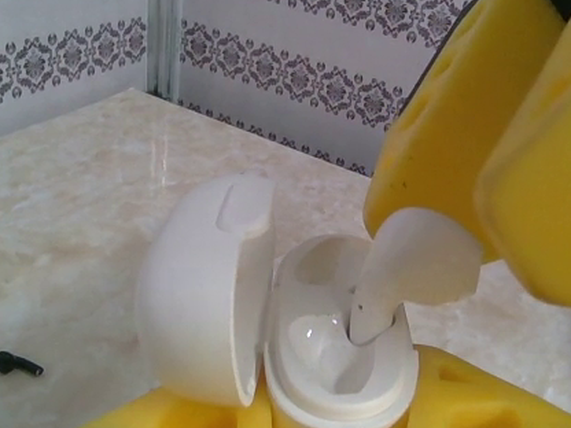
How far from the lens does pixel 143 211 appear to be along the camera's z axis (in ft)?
1.926

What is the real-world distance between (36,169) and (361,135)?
42.3 centimetres

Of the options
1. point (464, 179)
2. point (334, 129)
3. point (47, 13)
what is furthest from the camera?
point (334, 129)

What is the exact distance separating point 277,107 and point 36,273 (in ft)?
1.473

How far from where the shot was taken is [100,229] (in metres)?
0.553

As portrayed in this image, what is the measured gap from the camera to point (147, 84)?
891mm

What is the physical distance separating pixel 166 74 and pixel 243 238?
2.835 ft

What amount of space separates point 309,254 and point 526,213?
4.8 centimetres

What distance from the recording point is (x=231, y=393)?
7.1cm

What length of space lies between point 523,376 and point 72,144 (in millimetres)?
567

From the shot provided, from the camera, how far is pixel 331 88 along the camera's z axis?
2.526 ft

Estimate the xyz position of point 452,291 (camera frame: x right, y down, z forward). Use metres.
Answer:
(0.023, 0.011, 0.074)

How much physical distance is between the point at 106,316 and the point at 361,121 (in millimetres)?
456

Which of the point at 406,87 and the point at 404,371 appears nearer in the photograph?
the point at 404,371

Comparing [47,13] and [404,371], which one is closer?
[404,371]

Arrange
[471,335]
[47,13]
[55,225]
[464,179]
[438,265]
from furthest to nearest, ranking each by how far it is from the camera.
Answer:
[47,13] → [55,225] → [471,335] → [464,179] → [438,265]

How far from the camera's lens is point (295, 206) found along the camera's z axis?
0.637m

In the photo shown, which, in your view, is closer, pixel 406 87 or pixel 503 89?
pixel 503 89

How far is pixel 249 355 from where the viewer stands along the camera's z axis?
7.5 cm

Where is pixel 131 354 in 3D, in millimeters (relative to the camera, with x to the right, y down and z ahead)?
(-118, 108, 433)

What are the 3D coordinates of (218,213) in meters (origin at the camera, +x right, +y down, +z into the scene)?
(-0.009, 0.000, 0.076)

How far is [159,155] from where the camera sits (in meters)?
0.690

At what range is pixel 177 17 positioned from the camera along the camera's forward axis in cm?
84.0
